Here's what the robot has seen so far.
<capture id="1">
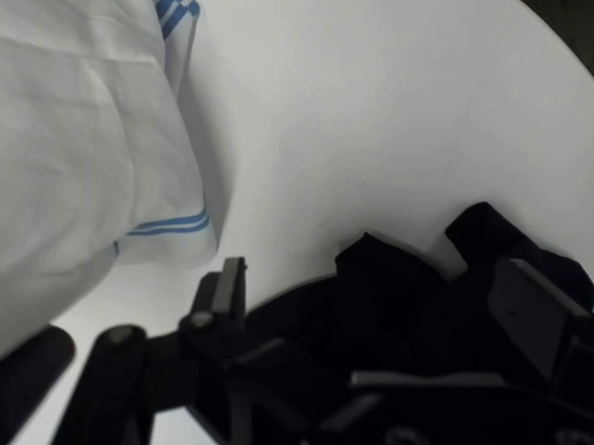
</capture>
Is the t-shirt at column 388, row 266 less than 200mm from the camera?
nope
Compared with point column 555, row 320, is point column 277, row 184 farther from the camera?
yep
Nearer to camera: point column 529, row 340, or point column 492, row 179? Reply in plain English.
Comparing how far point column 529, row 340 and point column 492, row 179 are from the camera, the nearer is point column 529, row 340.
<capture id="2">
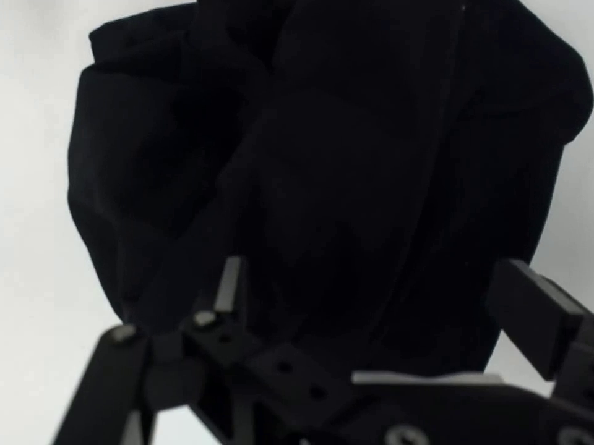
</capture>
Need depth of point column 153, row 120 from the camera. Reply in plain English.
The depth of point column 153, row 120 is 230mm.
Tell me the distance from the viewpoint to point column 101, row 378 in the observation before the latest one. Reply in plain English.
The range from the camera to point column 101, row 378 in the observation before the latest one is 94mm.
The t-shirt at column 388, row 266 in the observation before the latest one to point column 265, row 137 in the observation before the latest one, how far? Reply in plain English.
The real-world distance between the t-shirt at column 388, row 266 in the observation before the latest one and point column 265, row 137 in the observation before the latest one is approximately 132mm.
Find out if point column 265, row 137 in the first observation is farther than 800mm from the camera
nope
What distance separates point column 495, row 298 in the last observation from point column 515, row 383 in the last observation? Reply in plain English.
Between point column 495, row 298 in the last observation and point column 515, row 383 in the last observation, the distance is 189mm.
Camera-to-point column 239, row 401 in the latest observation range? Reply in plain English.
From the lens, point column 239, row 401 in the latest observation is about 98mm away.
